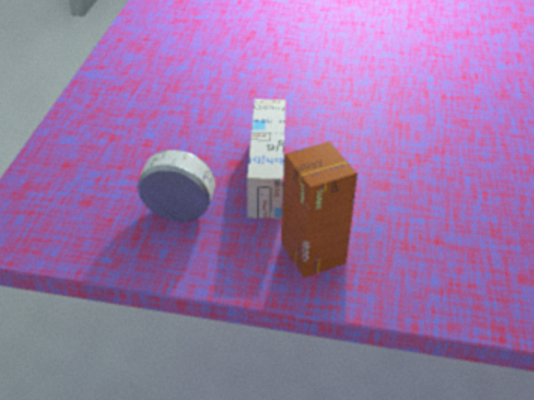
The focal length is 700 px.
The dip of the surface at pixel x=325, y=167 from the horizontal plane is 0°.
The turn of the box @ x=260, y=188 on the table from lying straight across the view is 88°.
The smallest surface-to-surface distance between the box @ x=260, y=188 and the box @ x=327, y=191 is 0.04 meters.
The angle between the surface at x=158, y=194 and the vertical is 0°.
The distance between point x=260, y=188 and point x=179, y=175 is 0.09 meters.
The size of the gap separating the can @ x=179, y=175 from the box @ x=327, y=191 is 0.08 meters.
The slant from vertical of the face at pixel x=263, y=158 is 90°.
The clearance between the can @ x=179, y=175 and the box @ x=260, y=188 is 0.04 meters.
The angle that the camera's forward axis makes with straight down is 47°.
